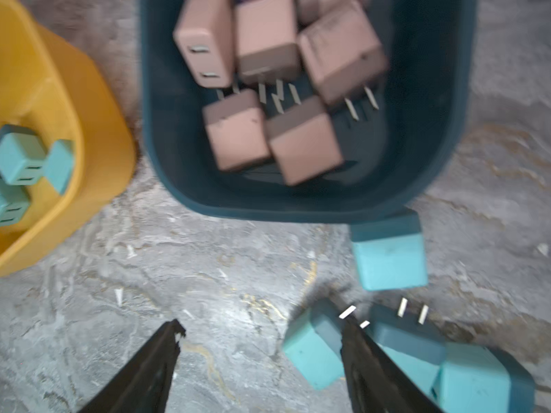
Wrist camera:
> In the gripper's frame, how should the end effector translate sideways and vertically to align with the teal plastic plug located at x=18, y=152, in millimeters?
The sideways and vertical offset from the gripper's axis to the teal plastic plug located at x=18, y=152 is 250 mm left and 28 mm up.
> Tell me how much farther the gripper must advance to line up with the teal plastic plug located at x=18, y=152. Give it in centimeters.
I'd say 16.5 cm.
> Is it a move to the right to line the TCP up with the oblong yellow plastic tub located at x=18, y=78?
No.
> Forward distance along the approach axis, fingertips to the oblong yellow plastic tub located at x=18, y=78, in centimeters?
Still 19.7 cm.
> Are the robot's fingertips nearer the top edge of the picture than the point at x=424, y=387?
Yes.
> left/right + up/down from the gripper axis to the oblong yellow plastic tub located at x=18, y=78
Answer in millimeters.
The gripper should go 250 mm left and 90 mm up.
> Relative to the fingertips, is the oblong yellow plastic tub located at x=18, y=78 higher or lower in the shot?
In the shot, the oblong yellow plastic tub located at x=18, y=78 appears higher than the fingertips.
